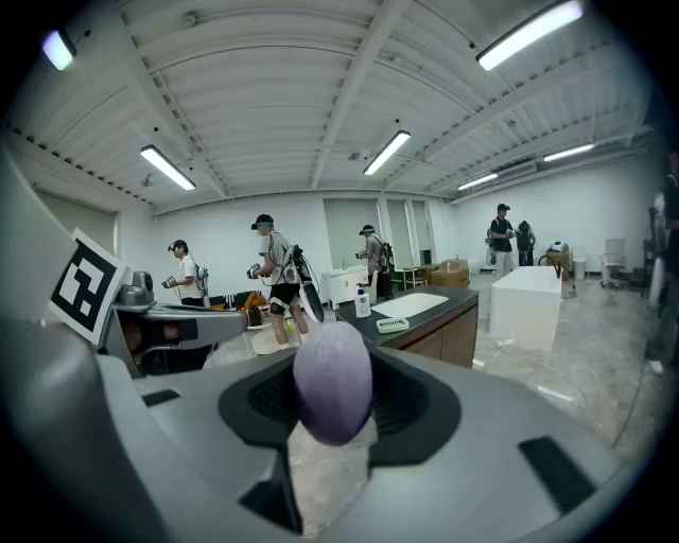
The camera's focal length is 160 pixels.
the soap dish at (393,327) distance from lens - 0.57 m
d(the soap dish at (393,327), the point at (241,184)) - 3.60 m
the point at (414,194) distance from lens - 4.32 m
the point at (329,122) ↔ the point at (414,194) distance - 3.58 m
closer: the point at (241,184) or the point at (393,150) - the point at (393,150)
